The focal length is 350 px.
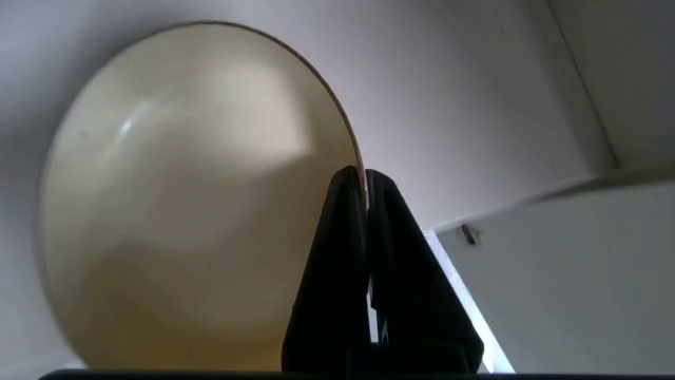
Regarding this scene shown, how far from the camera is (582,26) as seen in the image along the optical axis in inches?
6.18

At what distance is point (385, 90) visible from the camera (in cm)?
16.8

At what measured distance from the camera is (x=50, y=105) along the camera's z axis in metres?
0.17

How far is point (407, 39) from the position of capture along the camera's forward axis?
171 mm

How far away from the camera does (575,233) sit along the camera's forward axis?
0.19 m

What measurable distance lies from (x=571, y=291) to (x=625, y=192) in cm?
9.6

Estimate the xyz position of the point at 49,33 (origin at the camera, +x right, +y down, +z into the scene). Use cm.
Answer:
(-14.4, -7.8, 17.2)

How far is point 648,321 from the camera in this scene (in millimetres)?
170

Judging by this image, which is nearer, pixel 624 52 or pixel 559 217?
pixel 624 52

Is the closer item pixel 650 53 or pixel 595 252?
pixel 650 53

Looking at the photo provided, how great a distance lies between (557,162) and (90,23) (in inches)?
9.40

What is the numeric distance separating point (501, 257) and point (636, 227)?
15.0cm

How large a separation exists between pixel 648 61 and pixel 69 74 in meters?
0.26

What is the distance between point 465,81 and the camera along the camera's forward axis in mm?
168

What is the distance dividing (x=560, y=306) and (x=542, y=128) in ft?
0.48

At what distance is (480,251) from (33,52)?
35.9 centimetres

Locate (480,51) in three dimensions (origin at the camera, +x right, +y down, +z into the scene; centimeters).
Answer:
(7.1, -6.7, 17.0)

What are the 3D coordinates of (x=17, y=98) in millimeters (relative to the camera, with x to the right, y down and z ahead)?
(-156, -44, 168)

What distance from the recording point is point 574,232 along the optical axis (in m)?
0.19

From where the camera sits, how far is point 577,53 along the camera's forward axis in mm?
164
